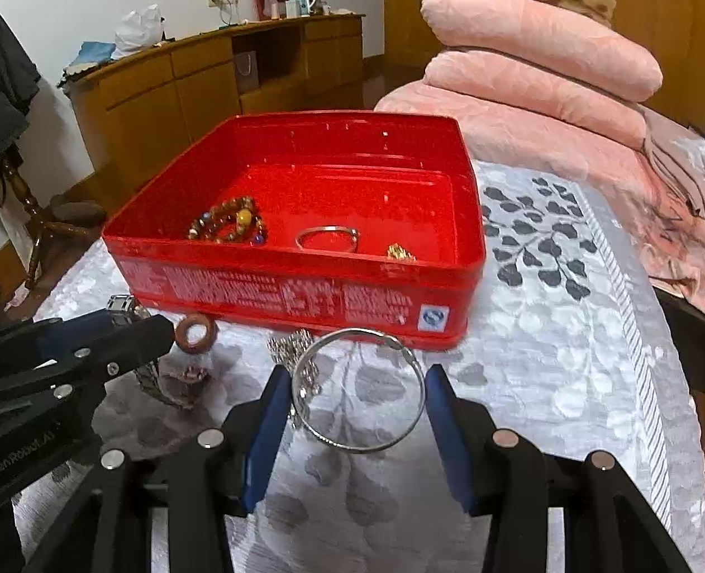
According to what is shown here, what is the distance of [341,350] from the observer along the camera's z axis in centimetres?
20.2

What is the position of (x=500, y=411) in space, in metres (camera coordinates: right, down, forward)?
(0.081, 0.068, 0.167)

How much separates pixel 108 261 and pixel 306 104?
83.68 inches

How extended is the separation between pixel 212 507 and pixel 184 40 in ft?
5.862

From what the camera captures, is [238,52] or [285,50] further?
[285,50]

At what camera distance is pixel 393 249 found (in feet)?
0.823

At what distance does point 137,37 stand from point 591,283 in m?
1.803

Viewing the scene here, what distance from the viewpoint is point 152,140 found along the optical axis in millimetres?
1284

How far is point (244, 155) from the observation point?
367 millimetres

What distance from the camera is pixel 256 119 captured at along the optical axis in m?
0.335

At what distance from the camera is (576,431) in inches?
5.98

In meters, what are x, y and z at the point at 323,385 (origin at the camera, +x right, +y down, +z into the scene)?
(-0.016, 0.055, 0.186)

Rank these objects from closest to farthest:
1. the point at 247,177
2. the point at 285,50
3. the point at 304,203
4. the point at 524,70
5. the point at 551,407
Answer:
the point at 551,407
the point at 304,203
the point at 247,177
the point at 524,70
the point at 285,50

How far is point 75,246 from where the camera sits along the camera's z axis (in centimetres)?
117.0

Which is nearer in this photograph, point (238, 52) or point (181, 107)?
point (181, 107)

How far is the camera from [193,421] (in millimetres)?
169

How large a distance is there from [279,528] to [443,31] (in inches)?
39.51

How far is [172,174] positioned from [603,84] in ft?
2.984

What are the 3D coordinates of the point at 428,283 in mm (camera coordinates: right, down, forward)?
(36, -1, 161)

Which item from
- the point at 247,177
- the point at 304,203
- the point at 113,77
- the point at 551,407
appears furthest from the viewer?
the point at 113,77

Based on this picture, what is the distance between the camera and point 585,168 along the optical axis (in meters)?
0.549

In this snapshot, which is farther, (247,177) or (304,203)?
(247,177)

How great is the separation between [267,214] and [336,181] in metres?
0.083
